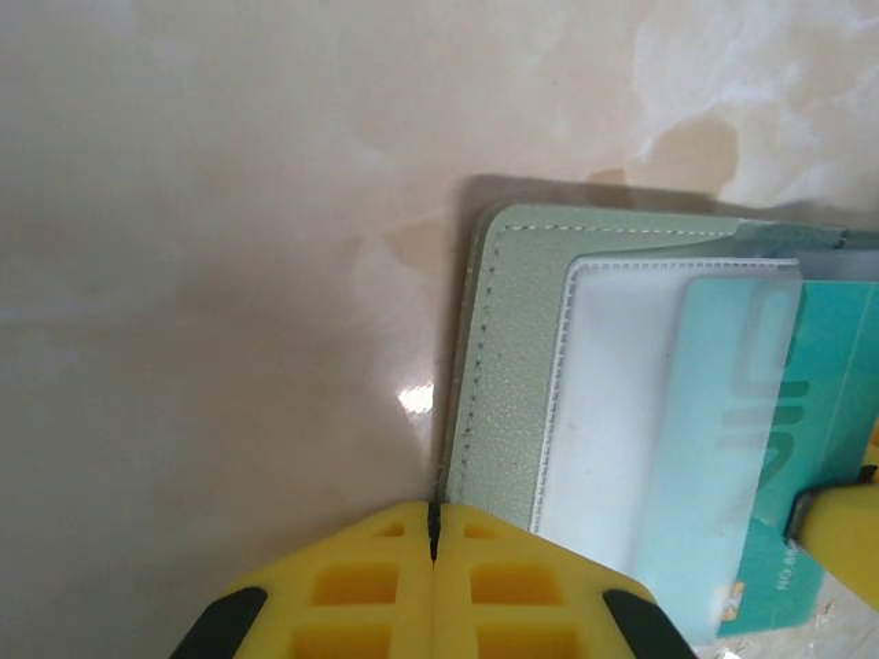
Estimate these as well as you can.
How do I reposition the tool tip sideways and up or down so it's aimed at the teal credit card at column 749, row 455 in cm? Answer in JSON. Positive means right and up.
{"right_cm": 6.5, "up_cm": 0.1}
How deep is the teal credit card at column 749, row 455 relative to the fingertips, in the gripper's pointing direction in cm? Answer in JSON.
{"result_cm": 2.0}
